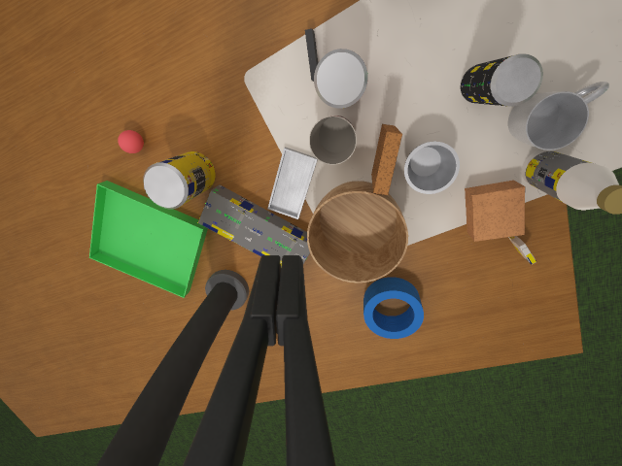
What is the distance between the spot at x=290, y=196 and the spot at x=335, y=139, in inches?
5.1
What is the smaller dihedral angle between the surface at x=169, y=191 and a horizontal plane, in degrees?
0
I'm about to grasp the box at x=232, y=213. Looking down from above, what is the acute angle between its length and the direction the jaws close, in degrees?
27
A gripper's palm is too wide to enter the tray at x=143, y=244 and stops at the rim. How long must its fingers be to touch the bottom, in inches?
1.0
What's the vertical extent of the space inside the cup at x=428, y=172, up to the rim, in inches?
2.0
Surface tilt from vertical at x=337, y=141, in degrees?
90
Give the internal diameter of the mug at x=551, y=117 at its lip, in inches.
2.8
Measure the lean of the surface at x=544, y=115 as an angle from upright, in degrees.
90
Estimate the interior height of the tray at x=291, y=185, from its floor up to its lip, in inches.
0.3
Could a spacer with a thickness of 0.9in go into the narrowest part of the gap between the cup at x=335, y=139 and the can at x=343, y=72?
nope
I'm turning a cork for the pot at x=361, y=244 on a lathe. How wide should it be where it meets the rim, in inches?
5.9
